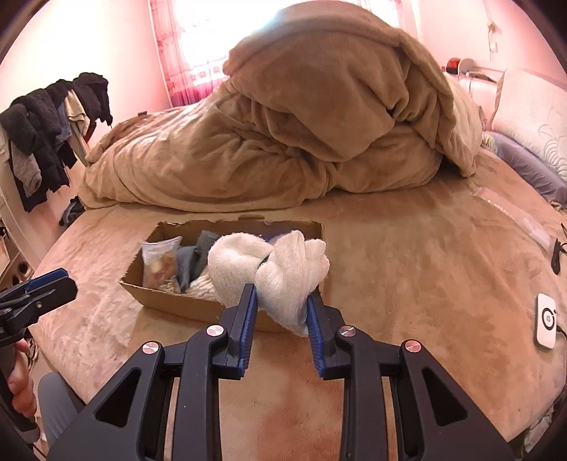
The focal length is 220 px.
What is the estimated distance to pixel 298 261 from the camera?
107 millimetres

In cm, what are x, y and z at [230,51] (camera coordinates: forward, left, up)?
(25.9, 8.0, 29.5)

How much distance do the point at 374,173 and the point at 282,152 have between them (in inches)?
7.49

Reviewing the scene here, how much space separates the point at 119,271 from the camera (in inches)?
13.07

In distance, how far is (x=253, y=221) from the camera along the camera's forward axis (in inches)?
11.11

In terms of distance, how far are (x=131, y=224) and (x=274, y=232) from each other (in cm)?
41.8

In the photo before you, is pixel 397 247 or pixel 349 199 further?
pixel 349 199

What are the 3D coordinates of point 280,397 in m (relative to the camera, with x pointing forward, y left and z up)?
(0.173, 0.000, -0.164)

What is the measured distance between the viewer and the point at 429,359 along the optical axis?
0.179 feet

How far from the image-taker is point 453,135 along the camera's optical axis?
30.8 centimetres

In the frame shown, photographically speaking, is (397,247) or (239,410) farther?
(397,247)

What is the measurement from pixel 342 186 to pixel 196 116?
345mm

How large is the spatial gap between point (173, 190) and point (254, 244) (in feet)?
1.300

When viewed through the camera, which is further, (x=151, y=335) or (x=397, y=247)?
(x=397, y=247)

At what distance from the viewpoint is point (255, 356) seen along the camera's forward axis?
211 millimetres

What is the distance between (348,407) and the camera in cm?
4.7

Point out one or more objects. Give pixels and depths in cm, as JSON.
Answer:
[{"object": "shallow brown cardboard box", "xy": [170, 301], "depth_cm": 21.9}]

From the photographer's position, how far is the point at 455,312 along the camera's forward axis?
0.196 m
